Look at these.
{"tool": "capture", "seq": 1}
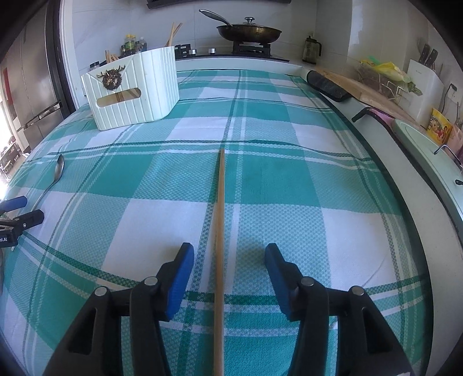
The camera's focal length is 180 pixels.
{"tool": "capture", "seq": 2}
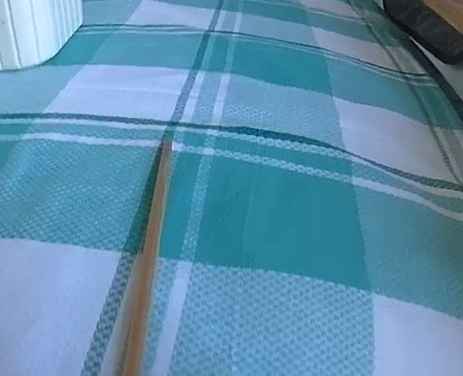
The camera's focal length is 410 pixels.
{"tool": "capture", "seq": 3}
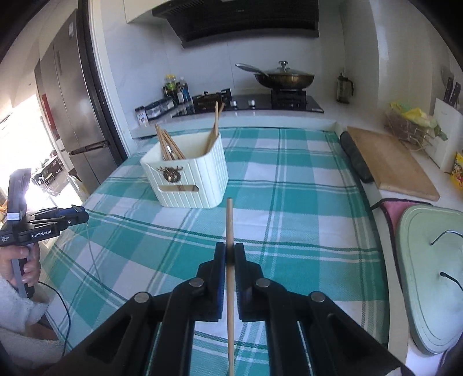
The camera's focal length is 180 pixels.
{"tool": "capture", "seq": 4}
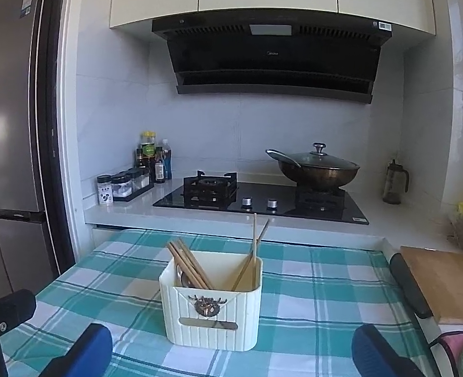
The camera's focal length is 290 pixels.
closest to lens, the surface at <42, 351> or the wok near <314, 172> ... surface at <42, 351>
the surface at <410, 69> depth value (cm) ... 106.8
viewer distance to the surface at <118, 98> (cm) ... 116.5
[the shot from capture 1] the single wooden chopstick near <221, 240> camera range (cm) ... 12.9
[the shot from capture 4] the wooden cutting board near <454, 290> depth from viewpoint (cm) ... 44.8
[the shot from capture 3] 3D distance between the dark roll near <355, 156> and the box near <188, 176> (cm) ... 41.1
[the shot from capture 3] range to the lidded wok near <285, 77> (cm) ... 62.8
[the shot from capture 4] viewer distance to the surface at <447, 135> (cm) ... 77.4
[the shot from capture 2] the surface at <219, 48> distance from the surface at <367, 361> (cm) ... 26.3
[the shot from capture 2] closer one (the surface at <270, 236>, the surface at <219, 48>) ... surface at <270, 236>
